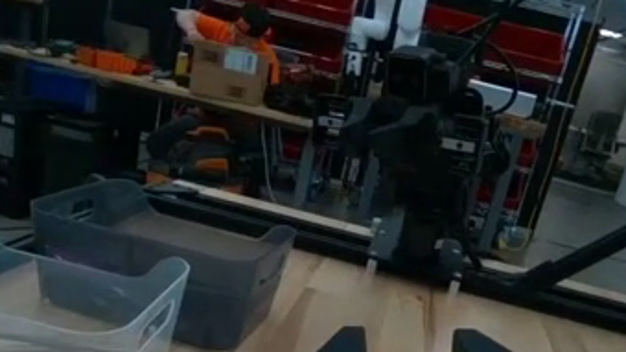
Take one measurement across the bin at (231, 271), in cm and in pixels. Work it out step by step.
Real size ≈ 19.8 cm
Opposite edges: (34, 227), (273, 295)
Size in pixels = √((273 − 34)² + (295 − 227)²) = 248 px
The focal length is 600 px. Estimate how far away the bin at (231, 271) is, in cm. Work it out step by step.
Depth = focal length × real size ÷ size in pixels = 600 × 19.8 ÷ 248 = 47.9 cm
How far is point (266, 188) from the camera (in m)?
3.139
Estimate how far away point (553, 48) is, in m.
3.614
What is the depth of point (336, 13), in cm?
363.2
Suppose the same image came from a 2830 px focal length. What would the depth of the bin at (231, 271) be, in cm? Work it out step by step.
Depth = focal length × real size ÷ size in pixels = 2830 × 19.8 ÷ 248 = 225.9 cm
